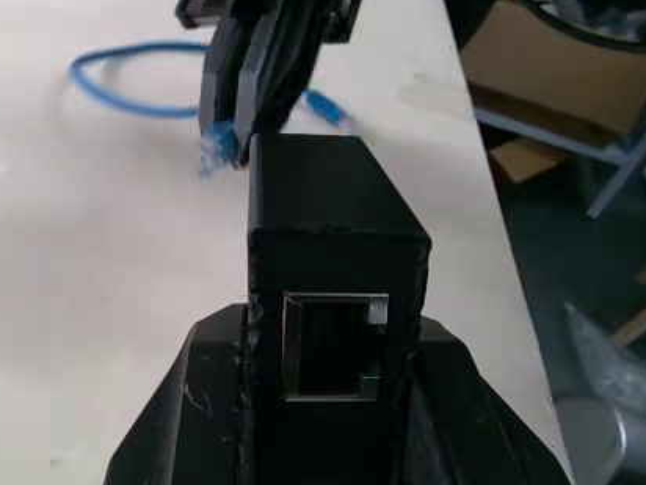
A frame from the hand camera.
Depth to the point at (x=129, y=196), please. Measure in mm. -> 288 millimetres
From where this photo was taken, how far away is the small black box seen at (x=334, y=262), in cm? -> 7.0 centimetres
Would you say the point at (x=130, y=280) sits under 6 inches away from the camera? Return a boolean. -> false
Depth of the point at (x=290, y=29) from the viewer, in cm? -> 23.2 centimetres
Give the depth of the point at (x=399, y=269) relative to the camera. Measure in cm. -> 7.1 centimetres
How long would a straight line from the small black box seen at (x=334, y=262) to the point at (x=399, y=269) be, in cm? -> 0.7 centimetres
